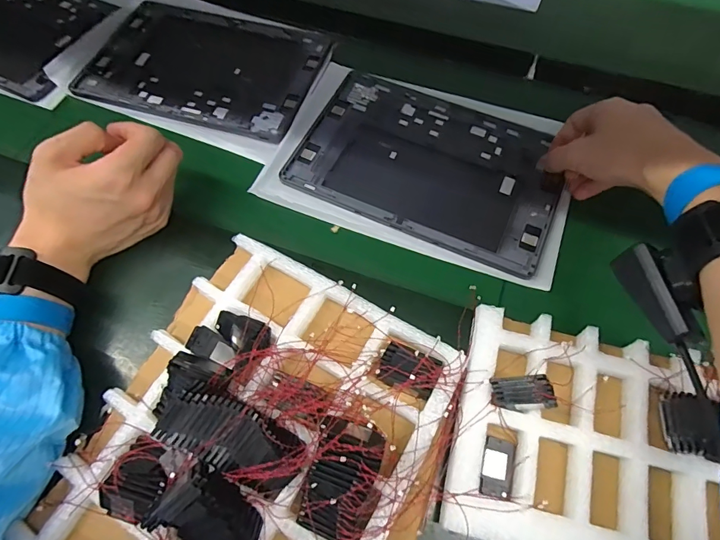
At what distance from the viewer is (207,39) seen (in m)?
0.504

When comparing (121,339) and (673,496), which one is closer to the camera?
(673,496)

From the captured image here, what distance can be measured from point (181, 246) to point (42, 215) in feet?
0.340

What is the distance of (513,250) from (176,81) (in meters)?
0.411

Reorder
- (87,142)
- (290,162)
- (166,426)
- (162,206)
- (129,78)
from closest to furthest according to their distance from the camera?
(166,426) → (87,142) → (162,206) → (290,162) → (129,78)

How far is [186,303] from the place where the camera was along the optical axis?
345 millimetres

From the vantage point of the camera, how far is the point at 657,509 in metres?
0.281

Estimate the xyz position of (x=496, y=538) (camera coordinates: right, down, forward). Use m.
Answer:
(0.084, 0.165, 0.253)

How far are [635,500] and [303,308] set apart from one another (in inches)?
10.00

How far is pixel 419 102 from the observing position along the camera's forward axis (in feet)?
1.489

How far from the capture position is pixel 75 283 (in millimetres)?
344

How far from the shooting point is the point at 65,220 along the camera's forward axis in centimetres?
31.4

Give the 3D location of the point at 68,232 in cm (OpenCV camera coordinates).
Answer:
(-22.1, -2.8, 31.8)

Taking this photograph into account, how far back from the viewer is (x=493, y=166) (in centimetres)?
41.7

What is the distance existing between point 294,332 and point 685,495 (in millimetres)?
283

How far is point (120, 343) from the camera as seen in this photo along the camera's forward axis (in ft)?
1.107

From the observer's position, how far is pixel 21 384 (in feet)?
0.885

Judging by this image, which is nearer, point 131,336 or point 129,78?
point 131,336

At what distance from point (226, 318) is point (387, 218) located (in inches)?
6.74

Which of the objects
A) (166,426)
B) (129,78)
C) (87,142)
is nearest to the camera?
(166,426)

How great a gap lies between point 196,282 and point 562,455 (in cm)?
29.9

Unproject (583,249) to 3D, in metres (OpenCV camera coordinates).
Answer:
(0.201, -0.018, 0.369)

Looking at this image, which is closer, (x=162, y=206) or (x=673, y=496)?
(x=673, y=496)
